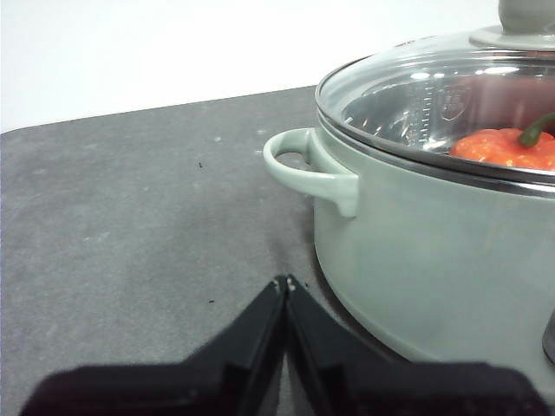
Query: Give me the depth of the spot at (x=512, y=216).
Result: roughly 15.0 centimetres
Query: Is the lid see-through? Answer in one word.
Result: Yes
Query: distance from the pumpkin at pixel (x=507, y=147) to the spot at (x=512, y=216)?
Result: roughly 12.3 centimetres
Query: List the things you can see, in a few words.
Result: Pot, glass lid, orange-red vegetable, dark gripper, grey surface
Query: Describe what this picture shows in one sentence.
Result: A dark gripper points over a grey surface beside a pale green pot with a glass lid, through which an orange-red vegetable with a green stem can be seen.
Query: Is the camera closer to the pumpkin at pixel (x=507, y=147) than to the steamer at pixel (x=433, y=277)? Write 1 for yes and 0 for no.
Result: 0
